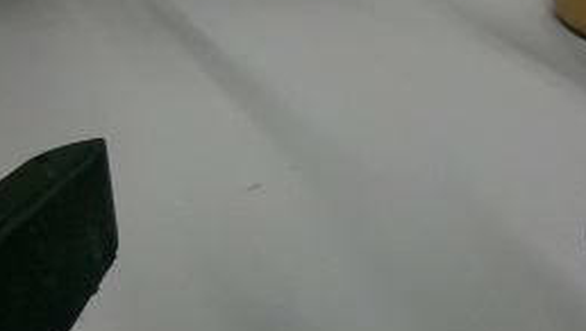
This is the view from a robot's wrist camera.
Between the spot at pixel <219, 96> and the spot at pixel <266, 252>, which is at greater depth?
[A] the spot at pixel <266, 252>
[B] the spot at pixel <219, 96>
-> B
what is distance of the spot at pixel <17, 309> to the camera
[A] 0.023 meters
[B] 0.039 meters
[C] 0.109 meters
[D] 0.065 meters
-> D
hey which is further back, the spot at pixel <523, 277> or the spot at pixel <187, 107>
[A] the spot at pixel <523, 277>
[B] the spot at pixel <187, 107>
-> B
